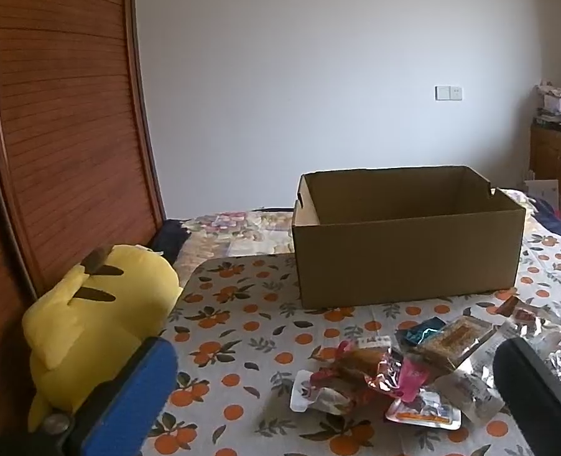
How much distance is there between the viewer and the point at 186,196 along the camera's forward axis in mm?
2399

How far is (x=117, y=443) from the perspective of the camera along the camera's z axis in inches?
3.07

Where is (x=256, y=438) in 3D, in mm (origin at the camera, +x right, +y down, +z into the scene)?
(-28, 192, 315)

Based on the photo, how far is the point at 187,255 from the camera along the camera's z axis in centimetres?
117.8

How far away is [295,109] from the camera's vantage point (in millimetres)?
2140

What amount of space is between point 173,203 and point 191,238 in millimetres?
1197

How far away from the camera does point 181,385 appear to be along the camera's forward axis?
0.391 metres

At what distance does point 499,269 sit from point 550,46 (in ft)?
7.483

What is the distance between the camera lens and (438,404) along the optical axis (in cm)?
29.6

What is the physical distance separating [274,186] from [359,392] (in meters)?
2.041

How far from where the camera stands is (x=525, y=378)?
81mm

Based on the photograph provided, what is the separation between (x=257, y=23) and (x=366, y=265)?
1949 millimetres

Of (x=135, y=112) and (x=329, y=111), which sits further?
(x=329, y=111)

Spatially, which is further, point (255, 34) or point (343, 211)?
point (255, 34)

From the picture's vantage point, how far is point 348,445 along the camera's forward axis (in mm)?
293

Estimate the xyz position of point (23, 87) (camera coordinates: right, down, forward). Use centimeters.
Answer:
(-57.2, -29.8, 65.2)

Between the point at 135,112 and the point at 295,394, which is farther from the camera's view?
the point at 135,112

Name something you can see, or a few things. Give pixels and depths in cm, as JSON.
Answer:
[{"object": "open cardboard box", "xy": [406, 233], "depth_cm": 44.0}, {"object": "yellow plush toy", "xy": [98, 317], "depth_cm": 63.5}]
